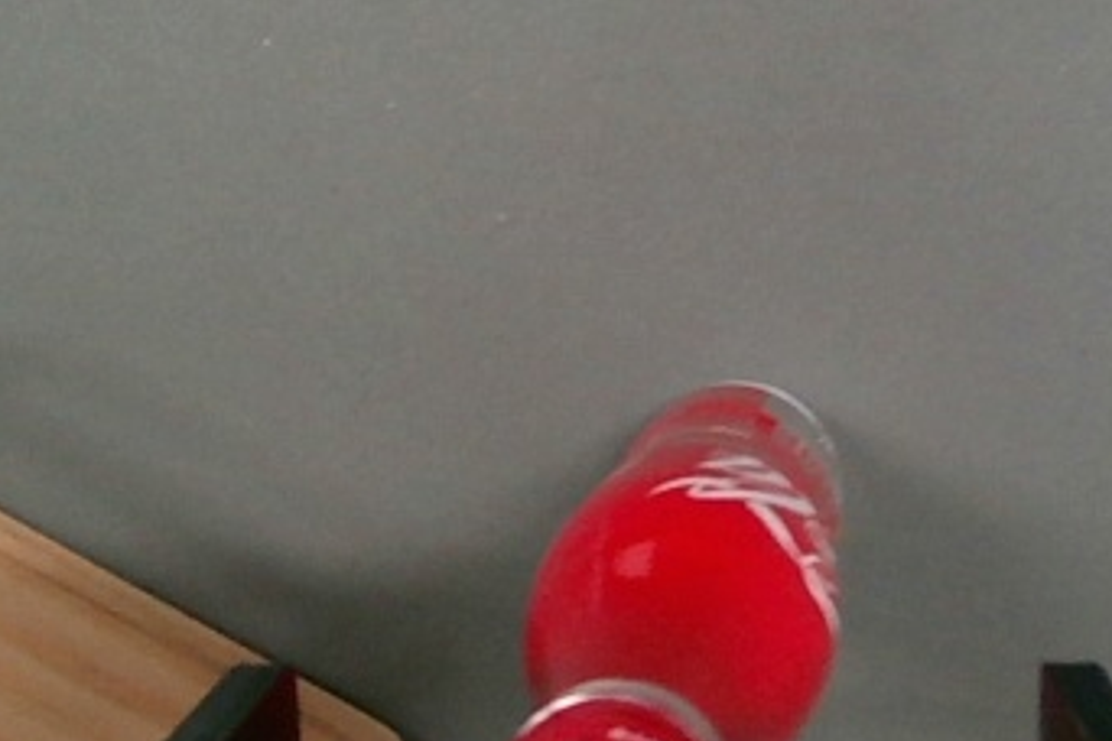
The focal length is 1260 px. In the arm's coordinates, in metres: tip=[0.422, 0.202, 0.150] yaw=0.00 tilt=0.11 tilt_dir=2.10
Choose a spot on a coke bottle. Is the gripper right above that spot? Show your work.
Coke bottle: at (677, 632)
Going straight down, the gripper lands at: (655, 688)
Gap right in the picture ≈ -0.001 m
Gap up in the picture ≈ -0.005 m (measured parallel to the ground, though from here the point appears above the landing spot)
Picture right, in the arm's axes = (cos(yaw), sin(yaw)) = (cos(0.00), sin(0.00)) = (1.000, 0.000)
Picture up, in the arm's axes = (-sin(yaw), cos(yaw)) = (0.000, 1.000)
Move = gap right × picture right + gap up × picture up = -0.001 × (1.000, 0.000) + (-0.005) × (0.000, 1.000) = (-0.001, -0.005) m
New position = tip + move = (0.422, 0.202) + (-0.001, -0.005) = (0.421, 0.197) m
Distance to move = √((-0.001)² + (-0.005)²) = 0.005 m
Lined up (within 0.02 m)? 0.005 < 0.02, so yes
